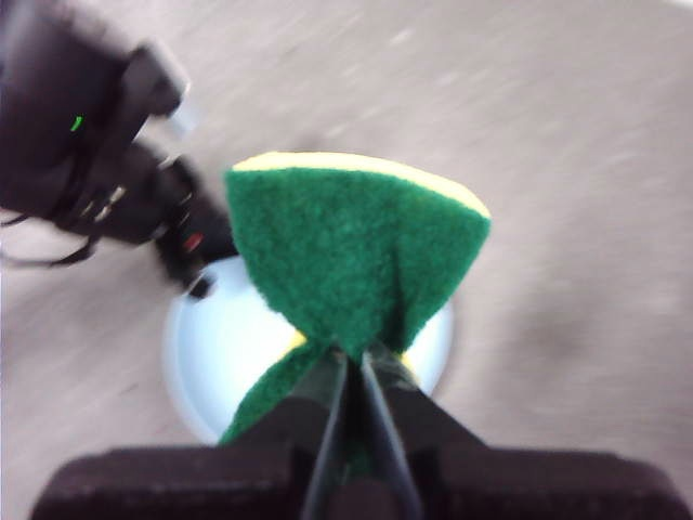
* **the surface at column 557, row 447 depth (from camera):** 12.6 in
* **line length the surface at column 562, row 236 to the surface at column 430, row 120:** 6.6 in
* **greater camera distance (the surface at column 461, row 243, the surface at column 430, row 120):** The surface at column 430, row 120
* **farther of the surface at column 40, row 27 and the surface at column 481, row 161:** The surface at column 481, row 161
* **the surface at column 562, row 236 depth:** 15.6 in
* **straight-line distance the surface at column 40, row 27 to the surface at column 481, row 161:** 13.4 in
